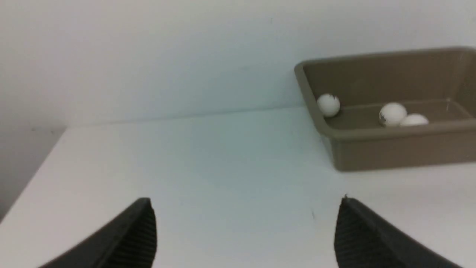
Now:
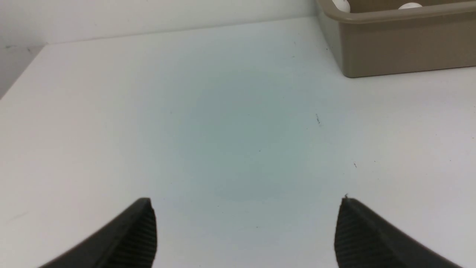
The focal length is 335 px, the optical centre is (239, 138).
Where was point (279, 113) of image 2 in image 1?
[280, 210]
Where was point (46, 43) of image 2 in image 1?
[68, 126]
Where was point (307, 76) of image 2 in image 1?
[304, 170]
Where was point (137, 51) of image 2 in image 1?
[151, 138]
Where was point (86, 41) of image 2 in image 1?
[105, 125]
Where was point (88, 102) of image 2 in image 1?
[109, 192]
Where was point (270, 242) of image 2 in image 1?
out of view
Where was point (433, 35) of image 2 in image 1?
[410, 146]
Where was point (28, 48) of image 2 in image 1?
[51, 130]
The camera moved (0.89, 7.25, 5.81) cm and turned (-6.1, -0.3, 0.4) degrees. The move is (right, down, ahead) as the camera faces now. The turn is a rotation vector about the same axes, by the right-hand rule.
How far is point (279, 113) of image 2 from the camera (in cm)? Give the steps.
Same point in image 1: (280, 210)
Lens distortion: small
Corrected for the turn = (280, 210) rotated by (6.1, 0.3, -0.4) degrees = (281, 173)
Parallax in y = 173 - 113 = 60 px
Pixels from centre = 173 - 138 = 35 px
Depth = (focal length * move down - pixels from centre * move ahead) / parallax = (335 * 7.25 - 35 * 5.81) / 60 = (2428.75 - 203.35) / 60 = 2225.4 / 60 = 37.1 cm
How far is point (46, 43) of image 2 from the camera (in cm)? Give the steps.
Same point in image 1: (68, 126)
Lens distortion: small
Corrected for the turn = (68, 126) rotated by (6.1, 0.3, -0.4) degrees = (68, 91)
Parallax in y = 91 - 43 = 48 px
Pixels from centre = 91 - 138 = -47 px
Depth = (focal length * move down - pixels from centre * move ahead) / parallax = (335 * 7.25 - (-47) * 5.81) / 48 = (2428.75 - (-273.07)) / 48 = 2701.82 / 48 = 56.3 cm
